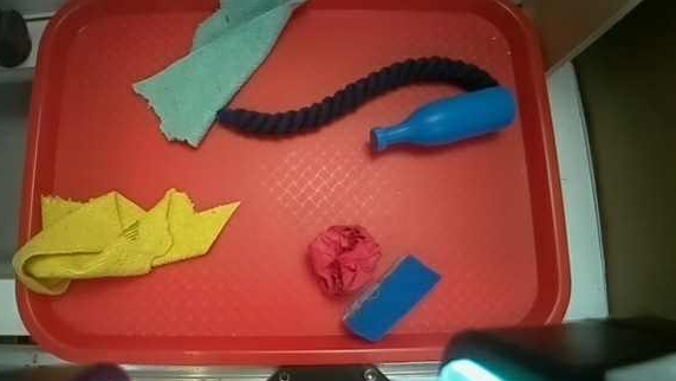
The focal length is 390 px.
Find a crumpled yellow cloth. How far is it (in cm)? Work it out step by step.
Pixel: (115, 237)
Opposite edges: (20, 248), (220, 234)
Size in the image = sqrt((220 - 20)**2 + (248 - 234)**2) = 200 px
Actual size ~ 13.8 cm
Distance = focal length * actual size / size in the image = 390 * 13.8 / 200 = 26.9 cm
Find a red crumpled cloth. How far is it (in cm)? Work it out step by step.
Pixel: (345, 257)
Opposite edges: (313, 274), (376, 242)
Size in the image = sqrt((376 - 313)**2 + (274 - 242)**2) = 71 px
Actual size ~ 4.8 cm
Distance = focal length * actual size / size in the image = 390 * 4.8 / 71 = 26.4 cm
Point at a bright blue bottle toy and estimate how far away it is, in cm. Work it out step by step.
Pixel: (446, 123)
Opposite edges: (438, 101), (449, 143)
Size in the image = sqrt((449 - 438)**2 + (143 - 101)**2) = 43 px
Actual size ~ 3.2 cm
Distance = focal length * actual size / size in the image = 390 * 3.2 / 43 = 29.0 cm
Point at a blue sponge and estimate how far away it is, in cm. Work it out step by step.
Pixel: (392, 298)
Opposite edges: (355, 334), (425, 265)
Size in the image = sqrt((425 - 355)**2 + (334 - 265)**2) = 98 px
Actual size ~ 6.9 cm
Distance = focal length * actual size / size in the image = 390 * 6.9 / 98 = 27.5 cm
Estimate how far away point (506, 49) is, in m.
0.32
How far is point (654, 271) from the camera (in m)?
0.26
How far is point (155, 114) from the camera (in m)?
0.30
